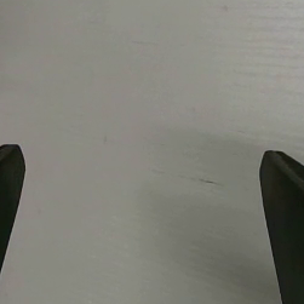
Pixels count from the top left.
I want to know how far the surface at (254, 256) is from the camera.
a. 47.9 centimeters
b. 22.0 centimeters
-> b. 22.0 centimeters
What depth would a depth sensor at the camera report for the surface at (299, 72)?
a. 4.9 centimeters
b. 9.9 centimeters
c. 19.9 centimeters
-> c. 19.9 centimeters
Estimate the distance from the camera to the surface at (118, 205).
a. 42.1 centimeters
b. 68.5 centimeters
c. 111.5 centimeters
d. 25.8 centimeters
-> d. 25.8 centimeters
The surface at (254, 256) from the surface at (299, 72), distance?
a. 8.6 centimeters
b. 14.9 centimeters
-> a. 8.6 centimeters
